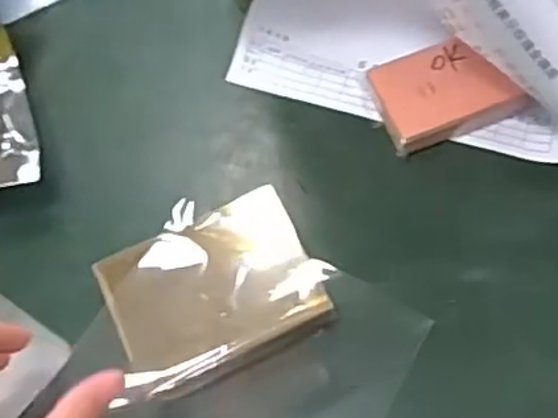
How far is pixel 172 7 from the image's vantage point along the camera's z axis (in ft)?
1.66

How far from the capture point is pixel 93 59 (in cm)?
49.0

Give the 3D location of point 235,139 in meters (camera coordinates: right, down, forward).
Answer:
(-0.024, -0.040, 0.444)

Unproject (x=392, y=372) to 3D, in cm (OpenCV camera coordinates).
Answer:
(5.7, 8.2, 36.5)

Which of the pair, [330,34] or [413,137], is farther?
[330,34]

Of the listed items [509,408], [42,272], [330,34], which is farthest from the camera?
[330,34]

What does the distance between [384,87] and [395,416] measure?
19.4cm

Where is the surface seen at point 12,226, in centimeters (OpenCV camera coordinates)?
(-14.7, 1.1, 44.1)

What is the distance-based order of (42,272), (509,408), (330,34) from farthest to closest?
(330,34) → (42,272) → (509,408)

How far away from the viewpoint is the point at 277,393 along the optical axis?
0.37 metres

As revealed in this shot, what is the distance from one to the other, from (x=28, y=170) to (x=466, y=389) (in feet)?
0.86

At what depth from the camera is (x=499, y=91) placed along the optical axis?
42.8cm

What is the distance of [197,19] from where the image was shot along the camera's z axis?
1.629 ft

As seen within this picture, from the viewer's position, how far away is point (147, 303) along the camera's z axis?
0.39m

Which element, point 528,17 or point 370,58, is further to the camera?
point 370,58

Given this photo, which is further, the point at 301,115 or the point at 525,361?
the point at 301,115

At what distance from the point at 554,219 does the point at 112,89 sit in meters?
0.27

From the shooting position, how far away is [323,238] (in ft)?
1.34

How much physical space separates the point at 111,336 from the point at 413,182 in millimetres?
185

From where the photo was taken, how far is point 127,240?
1.356 ft

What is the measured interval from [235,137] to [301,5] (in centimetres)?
8.9

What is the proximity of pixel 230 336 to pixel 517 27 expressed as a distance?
21.1cm

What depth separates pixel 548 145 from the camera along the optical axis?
1.372 feet
